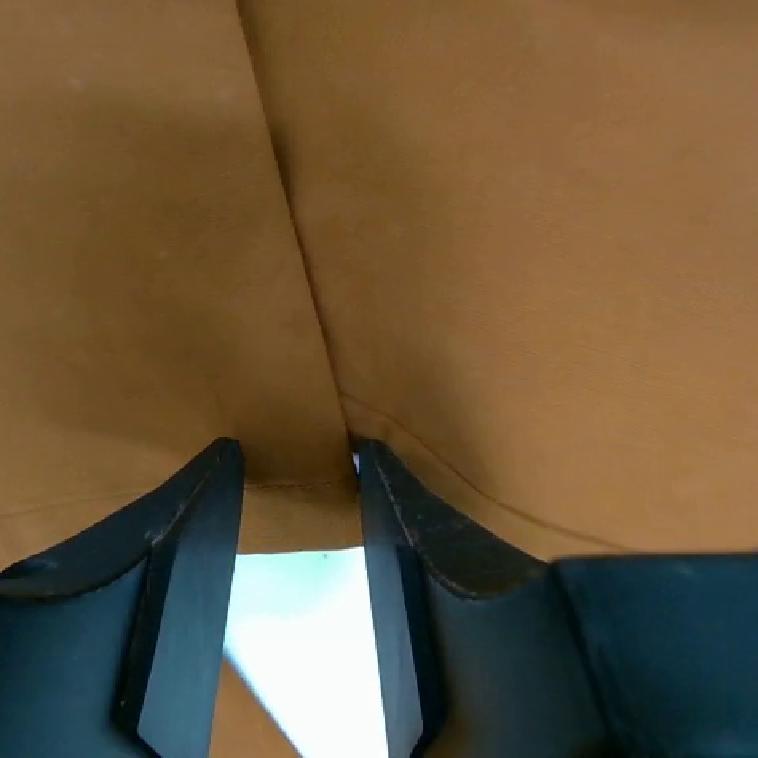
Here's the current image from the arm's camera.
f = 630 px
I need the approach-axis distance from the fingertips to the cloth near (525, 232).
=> 1.7 centimeters
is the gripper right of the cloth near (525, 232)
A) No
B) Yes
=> A)
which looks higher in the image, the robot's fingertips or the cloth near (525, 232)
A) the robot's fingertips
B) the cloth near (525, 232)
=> B)
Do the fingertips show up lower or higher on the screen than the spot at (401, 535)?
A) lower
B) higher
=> B)
